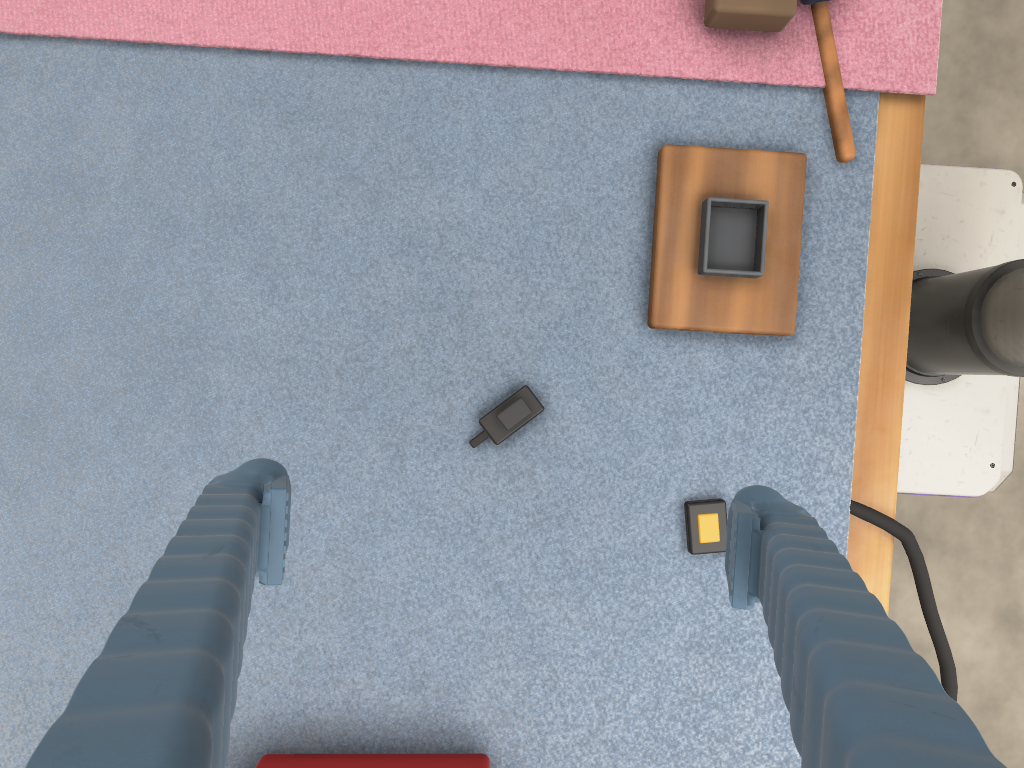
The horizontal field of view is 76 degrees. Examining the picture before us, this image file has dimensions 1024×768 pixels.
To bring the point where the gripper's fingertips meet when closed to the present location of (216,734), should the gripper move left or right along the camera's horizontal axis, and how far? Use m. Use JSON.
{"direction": "left", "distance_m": 0.047}

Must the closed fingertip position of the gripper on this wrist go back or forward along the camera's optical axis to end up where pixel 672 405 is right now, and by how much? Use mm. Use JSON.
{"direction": "forward", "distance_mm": 332}

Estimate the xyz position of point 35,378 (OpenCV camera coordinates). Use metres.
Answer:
(-0.446, -0.005, 0.617)

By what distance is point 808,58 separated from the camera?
0.616m

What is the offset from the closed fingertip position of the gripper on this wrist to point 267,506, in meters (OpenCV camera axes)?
(-0.092, -0.016, -0.045)

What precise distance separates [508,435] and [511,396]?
0.037 m

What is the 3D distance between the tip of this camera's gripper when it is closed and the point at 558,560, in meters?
0.353

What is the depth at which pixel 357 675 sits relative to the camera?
2.066 ft

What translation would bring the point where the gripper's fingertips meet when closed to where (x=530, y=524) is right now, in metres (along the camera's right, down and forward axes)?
(0.019, 0.071, 0.333)

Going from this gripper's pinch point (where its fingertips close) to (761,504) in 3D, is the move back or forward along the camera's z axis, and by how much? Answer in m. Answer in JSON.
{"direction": "back", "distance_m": 0.022}

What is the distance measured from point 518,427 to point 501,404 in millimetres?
27

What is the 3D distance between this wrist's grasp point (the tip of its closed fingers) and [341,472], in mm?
366

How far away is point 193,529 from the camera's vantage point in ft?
0.648

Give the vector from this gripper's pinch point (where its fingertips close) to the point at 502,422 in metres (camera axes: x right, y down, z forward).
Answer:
(-0.008, -0.027, 0.311)

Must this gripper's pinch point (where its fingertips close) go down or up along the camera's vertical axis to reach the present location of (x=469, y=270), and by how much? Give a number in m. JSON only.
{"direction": "up", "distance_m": 0.170}

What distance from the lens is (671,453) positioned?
63.0cm

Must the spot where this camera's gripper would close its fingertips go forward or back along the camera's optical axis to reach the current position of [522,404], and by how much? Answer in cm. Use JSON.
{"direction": "forward", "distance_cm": 31.0}

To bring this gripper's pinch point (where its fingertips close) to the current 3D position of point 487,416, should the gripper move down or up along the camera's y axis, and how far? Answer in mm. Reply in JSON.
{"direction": "up", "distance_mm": 33}

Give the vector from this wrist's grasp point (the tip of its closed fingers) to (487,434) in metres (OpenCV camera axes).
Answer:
(-0.022, -0.016, 0.321)

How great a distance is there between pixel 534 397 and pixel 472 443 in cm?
7.3
